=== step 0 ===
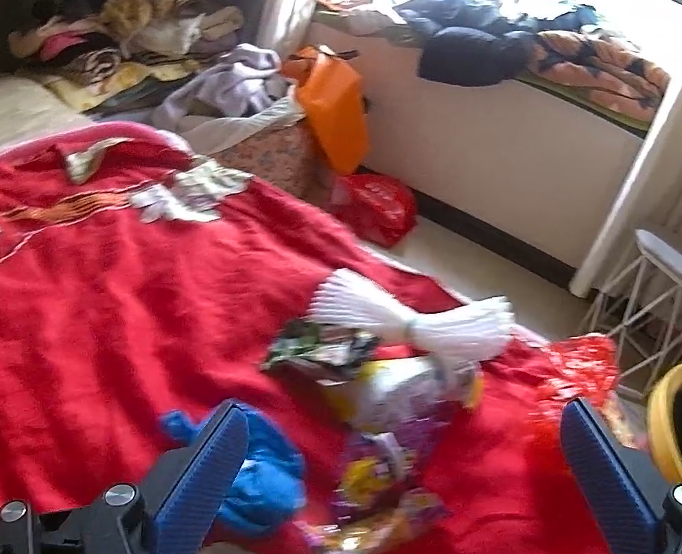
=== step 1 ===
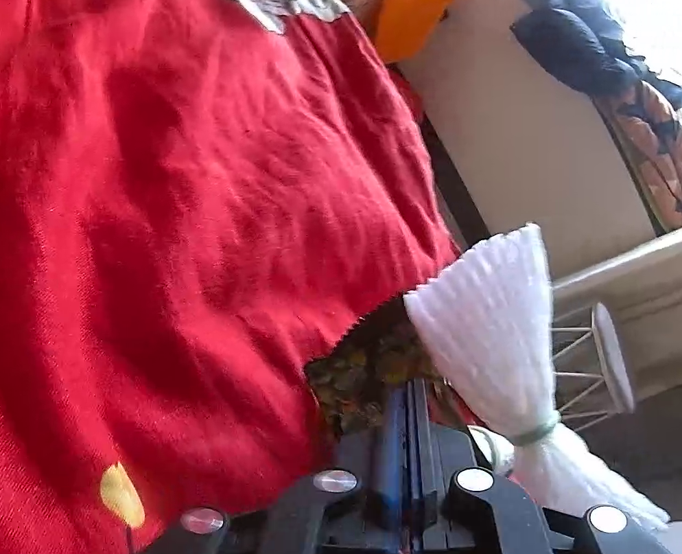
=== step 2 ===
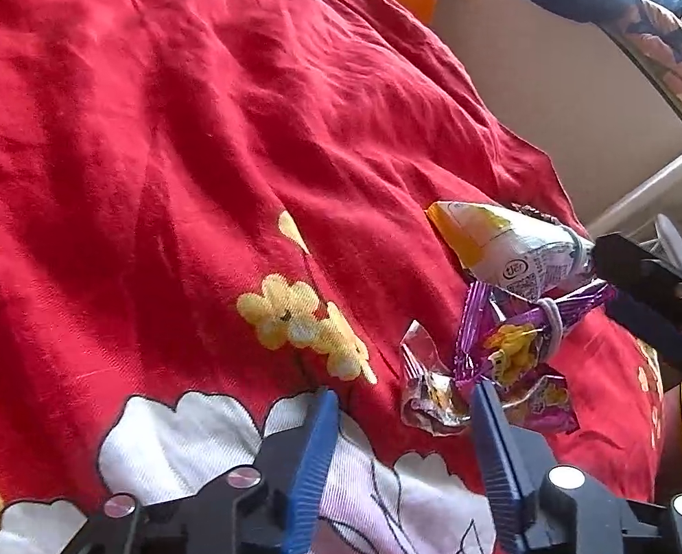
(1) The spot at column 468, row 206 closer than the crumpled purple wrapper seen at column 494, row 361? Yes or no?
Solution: No.
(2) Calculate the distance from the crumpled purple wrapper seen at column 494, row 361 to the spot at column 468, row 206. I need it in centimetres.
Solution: Approx. 9.0 cm.
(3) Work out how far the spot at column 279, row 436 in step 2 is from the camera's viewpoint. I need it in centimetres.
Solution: Approx. 9.5 cm.
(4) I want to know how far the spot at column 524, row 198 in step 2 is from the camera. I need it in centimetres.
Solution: Approx. 27.7 cm.
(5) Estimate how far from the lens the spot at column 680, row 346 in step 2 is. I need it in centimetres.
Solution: Approx. 14.7 cm.
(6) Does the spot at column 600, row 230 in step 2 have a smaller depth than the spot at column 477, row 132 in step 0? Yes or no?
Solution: Yes.
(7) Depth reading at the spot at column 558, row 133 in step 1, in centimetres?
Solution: Approx. 117.4 cm.
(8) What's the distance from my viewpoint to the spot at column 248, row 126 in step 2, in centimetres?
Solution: Approx. 16.9 cm.
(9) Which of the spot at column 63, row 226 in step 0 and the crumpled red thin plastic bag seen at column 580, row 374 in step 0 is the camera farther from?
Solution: The spot at column 63, row 226 in step 0.
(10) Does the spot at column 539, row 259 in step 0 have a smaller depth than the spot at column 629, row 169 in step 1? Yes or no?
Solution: No.
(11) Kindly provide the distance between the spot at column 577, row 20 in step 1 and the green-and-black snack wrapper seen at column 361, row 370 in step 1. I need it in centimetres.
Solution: Approx. 140.2 cm.
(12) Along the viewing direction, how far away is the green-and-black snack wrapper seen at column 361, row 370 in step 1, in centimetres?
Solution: Approx. 14.9 cm.
